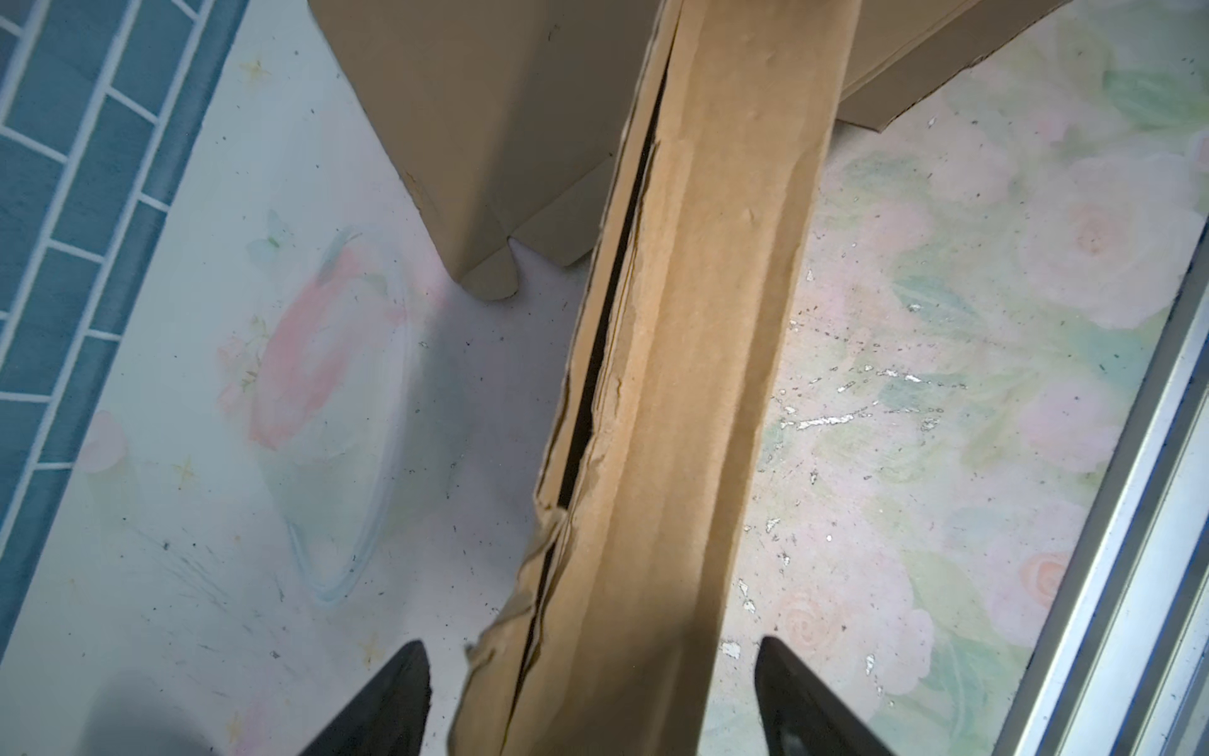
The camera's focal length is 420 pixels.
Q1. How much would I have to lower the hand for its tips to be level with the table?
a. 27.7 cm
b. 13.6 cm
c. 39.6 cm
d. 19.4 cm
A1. d

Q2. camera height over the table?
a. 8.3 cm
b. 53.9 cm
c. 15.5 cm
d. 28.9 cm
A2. d

